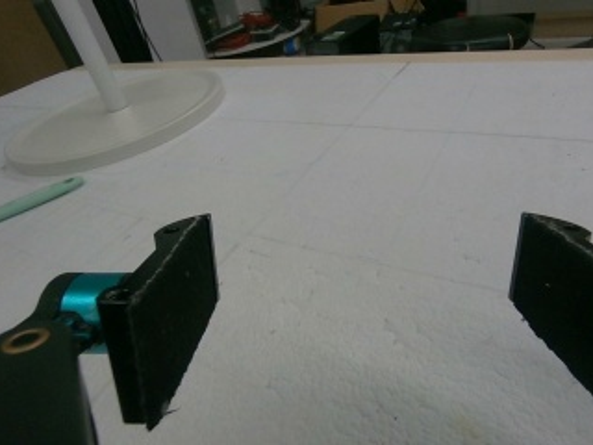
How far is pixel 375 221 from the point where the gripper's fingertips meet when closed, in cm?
9.1

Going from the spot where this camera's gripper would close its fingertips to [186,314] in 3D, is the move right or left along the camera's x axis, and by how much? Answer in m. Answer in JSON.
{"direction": "left", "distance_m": 0.039}

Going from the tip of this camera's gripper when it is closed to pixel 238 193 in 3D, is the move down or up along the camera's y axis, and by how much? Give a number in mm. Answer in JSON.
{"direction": "up", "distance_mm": 24}

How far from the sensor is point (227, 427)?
13.4 centimetres

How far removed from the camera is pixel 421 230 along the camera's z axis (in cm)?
18.6

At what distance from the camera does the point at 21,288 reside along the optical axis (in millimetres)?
223

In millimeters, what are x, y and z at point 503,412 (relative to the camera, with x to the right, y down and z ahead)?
(62, 57, 116)

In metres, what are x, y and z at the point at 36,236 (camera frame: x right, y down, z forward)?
(-0.164, 0.009, 0.265)

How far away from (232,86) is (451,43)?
80.1cm

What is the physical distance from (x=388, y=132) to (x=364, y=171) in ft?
0.161

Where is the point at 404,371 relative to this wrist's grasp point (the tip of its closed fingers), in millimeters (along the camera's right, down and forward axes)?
(21, 44, 22)

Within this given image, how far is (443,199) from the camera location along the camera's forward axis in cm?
20.1

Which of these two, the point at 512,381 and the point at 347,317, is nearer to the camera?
the point at 512,381

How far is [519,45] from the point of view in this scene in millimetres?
977

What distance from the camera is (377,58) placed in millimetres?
399

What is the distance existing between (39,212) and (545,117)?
1.121 feet

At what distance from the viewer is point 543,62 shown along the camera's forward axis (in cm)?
30.5

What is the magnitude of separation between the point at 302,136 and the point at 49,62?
112.5 cm

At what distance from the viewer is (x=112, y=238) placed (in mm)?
243

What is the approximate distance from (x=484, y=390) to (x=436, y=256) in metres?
0.062

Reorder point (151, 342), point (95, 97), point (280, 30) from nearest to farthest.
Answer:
point (151, 342), point (95, 97), point (280, 30)

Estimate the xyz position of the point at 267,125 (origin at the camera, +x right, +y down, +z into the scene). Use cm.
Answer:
(-2.2, -7.8, 32.3)

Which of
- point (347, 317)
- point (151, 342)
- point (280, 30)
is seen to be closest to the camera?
point (151, 342)

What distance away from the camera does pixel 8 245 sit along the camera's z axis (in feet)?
0.867

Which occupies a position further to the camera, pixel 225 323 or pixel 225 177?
pixel 225 177

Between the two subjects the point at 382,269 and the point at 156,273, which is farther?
the point at 382,269

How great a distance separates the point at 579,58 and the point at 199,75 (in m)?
0.357
